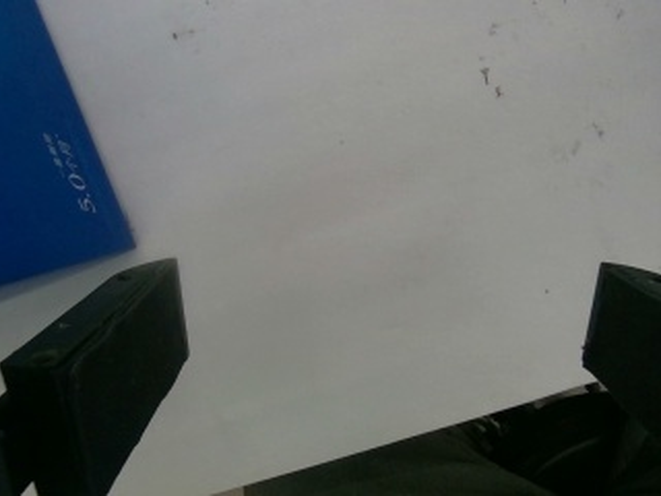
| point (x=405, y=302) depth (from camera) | 22 centimetres. |
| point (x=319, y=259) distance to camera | 22 centimetres. |
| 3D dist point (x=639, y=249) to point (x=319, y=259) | 16 centimetres. |
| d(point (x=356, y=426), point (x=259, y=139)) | 15 centimetres. |
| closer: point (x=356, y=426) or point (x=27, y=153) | Point (x=27, y=153). |
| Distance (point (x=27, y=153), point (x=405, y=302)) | 17 centimetres. |
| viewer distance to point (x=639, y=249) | 22 centimetres. |
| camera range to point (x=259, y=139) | 21 centimetres. |
